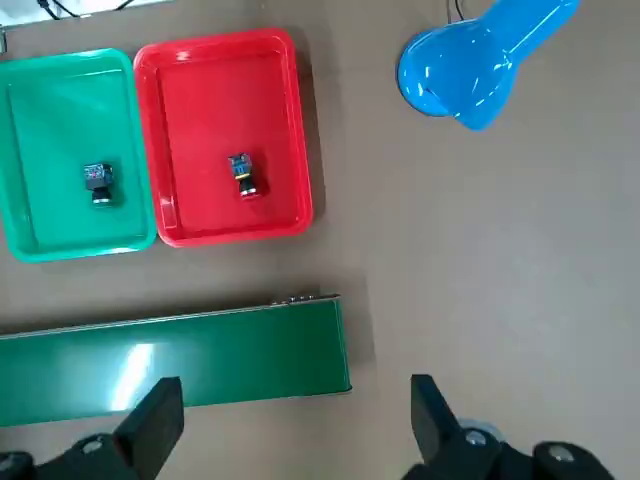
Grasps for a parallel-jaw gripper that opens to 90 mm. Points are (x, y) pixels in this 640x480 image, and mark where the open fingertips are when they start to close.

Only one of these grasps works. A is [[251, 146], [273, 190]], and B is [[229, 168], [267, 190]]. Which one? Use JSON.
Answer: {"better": "B", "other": "slips"}

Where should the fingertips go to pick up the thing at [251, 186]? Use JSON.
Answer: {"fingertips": [[233, 181], [260, 173]]}

